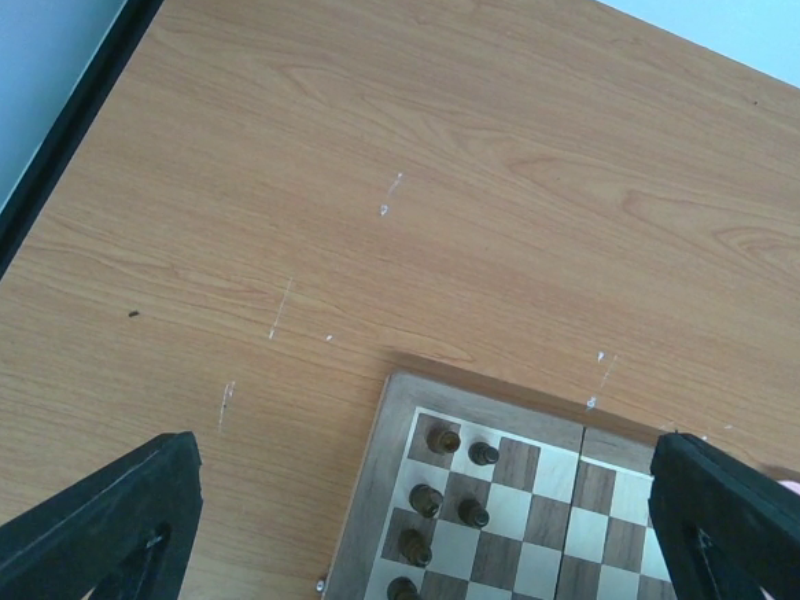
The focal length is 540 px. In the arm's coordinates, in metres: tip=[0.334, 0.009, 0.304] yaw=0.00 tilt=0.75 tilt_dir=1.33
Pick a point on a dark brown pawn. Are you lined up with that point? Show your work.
Dark brown pawn: at (415, 548)
Spot straight below the gripper: (336, 442)
Offset right in the image: about 0.045 m
Offset up in the image: about -0.059 m
Image right, in the arm's axes = (cos(yaw), sin(yaw)) = (cos(0.00), sin(0.00)) = (1.000, 0.000)
Image up, in the arm's axes = (-sin(yaw), cos(yaw)) = (0.000, 1.000)
Move = offset right * image right + offset up * image up = 0.045 * (1.000, 0.000) + (-0.059) * (0.000, 1.000) = (0.045, -0.059) m
New position = tip + move = (0.334, 0.009) + (0.045, -0.059) = (0.379, -0.050) m
Length of the move = sqrt(0.045^2 + (-0.059)^2) = 0.074 m
Lined up (within 0.02 m)? 0.074 >= 0.02, so no
